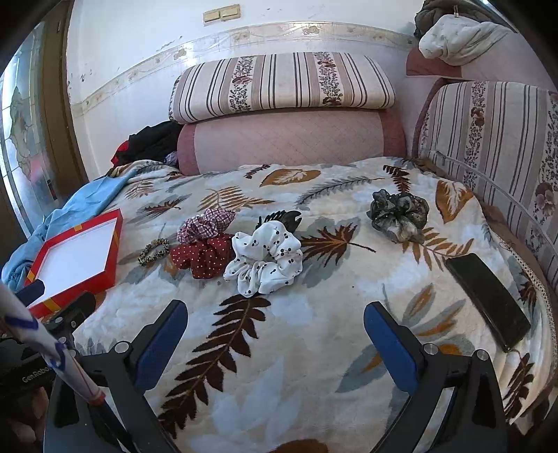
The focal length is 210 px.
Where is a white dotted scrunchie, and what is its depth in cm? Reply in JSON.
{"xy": [260, 276], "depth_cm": 22.7}
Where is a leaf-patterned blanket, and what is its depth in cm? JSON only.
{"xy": [285, 370], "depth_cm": 15.9}
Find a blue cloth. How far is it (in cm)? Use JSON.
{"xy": [93, 197], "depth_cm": 56.8}
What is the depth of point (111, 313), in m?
0.209
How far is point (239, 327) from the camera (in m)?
0.201
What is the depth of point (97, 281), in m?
0.231
